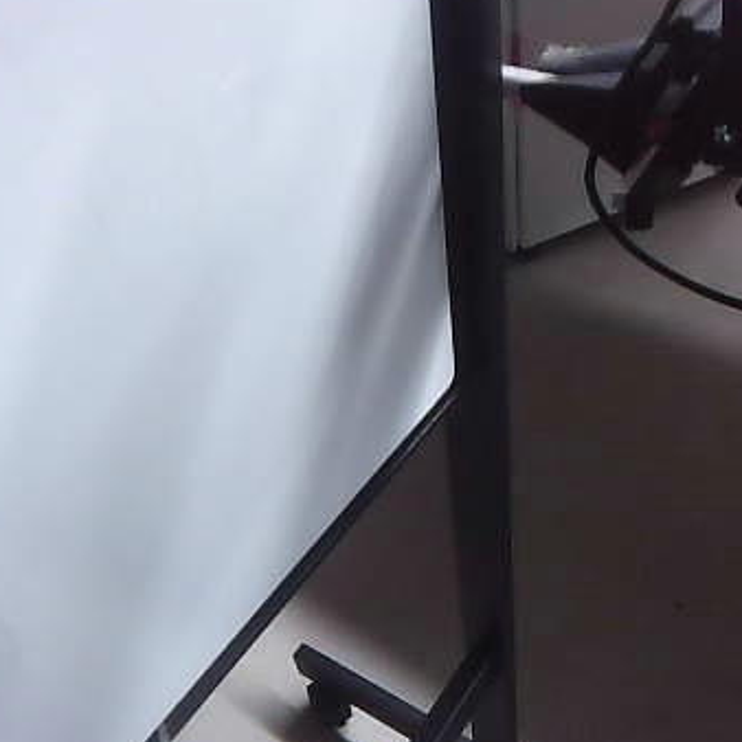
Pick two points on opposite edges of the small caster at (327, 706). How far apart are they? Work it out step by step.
Actual size: about 6.2 cm
Edges: (308, 687), (345, 724)
Size in the image = sqrt((345 - 308)^2 + (724 - 687)^2) = 52 px
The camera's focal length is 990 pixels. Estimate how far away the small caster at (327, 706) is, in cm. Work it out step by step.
Depth = focal length * actual size / size in the image = 990 * 6.2 / 52 = 118.0 cm
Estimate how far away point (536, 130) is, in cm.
162.1
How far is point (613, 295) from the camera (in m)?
1.68
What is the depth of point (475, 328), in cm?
59.5
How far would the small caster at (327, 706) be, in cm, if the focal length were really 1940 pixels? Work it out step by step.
Depth = focal length * actual size / size in the image = 1940 * 6.2 / 52 = 231.3 cm
